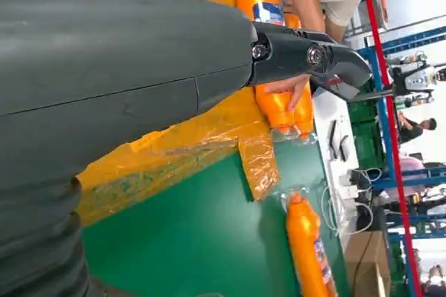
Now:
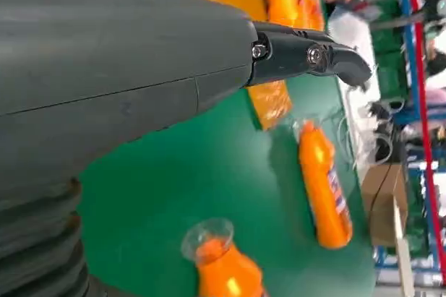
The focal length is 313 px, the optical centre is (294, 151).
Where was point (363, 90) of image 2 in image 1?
[343, 160]
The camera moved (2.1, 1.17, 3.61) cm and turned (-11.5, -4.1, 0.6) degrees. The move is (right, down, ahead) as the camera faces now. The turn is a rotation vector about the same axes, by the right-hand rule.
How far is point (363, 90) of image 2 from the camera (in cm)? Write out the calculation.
Match in image 1: (343, 160)
Lens distortion: small
With the camera's turn undone = (343, 160) rotated by (11.5, 4.1, -0.6) degrees = (367, 96)
Parallax in y = 96 - 90 = 6 px, too small to triangulate
Estimated depth: about 105.4 cm
